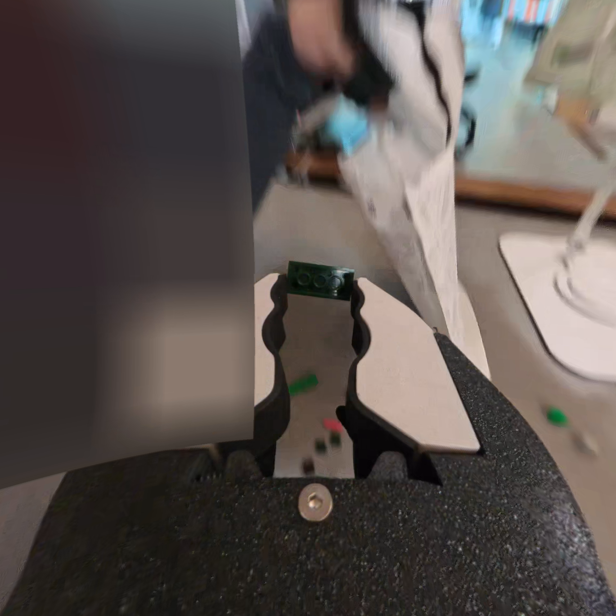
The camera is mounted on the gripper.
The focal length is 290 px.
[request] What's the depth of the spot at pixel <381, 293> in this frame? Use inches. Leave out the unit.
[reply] 4.4
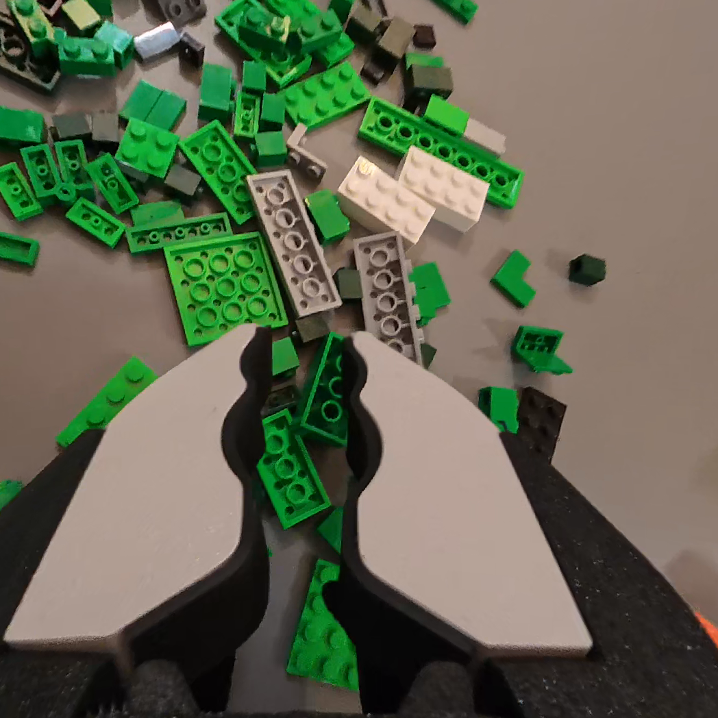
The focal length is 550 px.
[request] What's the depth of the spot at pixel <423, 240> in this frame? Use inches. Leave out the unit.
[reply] 8.0
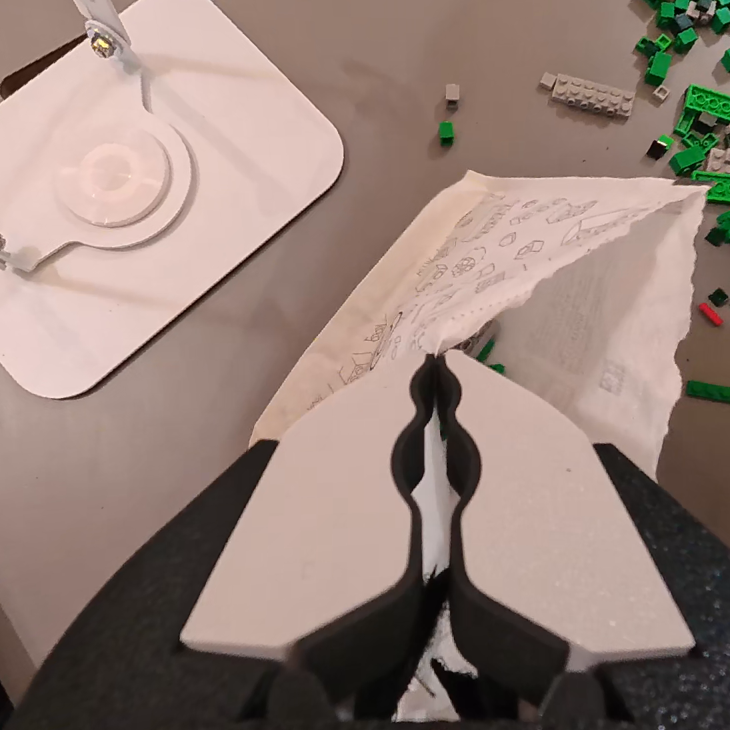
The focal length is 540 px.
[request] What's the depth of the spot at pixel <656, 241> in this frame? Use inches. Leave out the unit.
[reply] 5.9
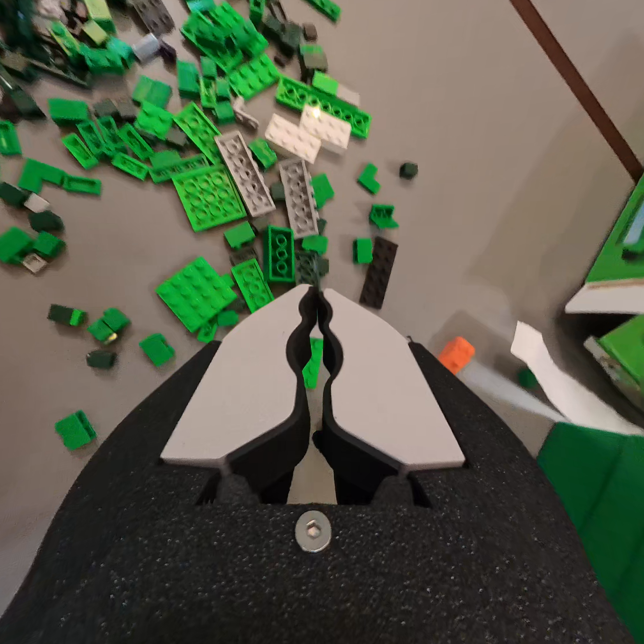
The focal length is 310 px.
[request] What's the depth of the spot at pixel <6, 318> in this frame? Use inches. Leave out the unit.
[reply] 6.1
